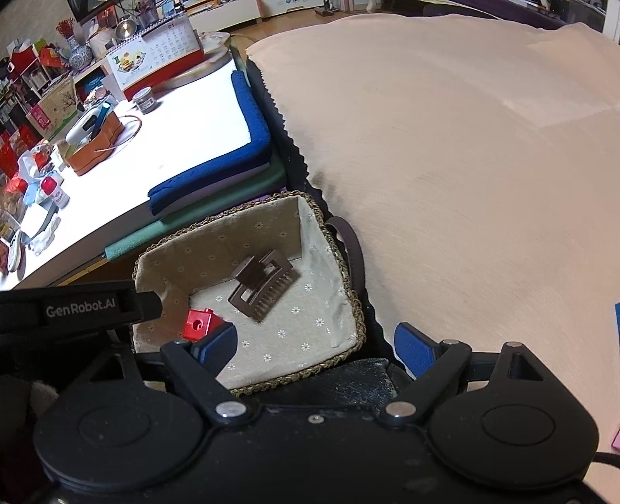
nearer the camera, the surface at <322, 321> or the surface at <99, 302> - the surface at <99, 302>
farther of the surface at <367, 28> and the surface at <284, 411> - the surface at <367, 28>
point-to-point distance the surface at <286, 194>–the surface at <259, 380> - 19.0 cm
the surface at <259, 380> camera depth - 22.0 cm
